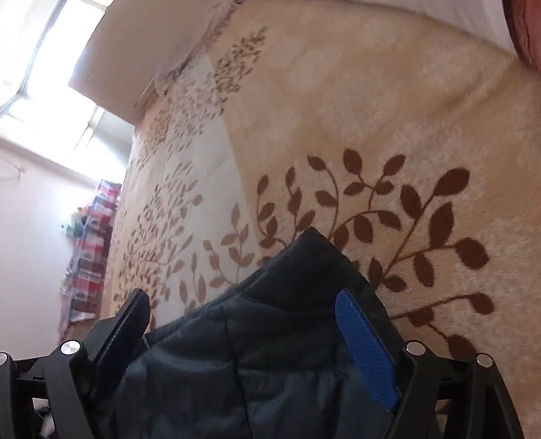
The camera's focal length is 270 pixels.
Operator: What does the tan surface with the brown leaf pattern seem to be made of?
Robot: soft fabric
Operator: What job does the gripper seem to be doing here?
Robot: handling or folding a garment
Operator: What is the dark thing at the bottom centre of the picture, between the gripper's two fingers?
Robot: a dark quilted garment, like a jacket
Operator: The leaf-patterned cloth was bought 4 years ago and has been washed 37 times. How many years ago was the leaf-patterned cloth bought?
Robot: 4 years ago
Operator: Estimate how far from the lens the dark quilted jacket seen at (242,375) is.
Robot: 8.1 inches from the camera.
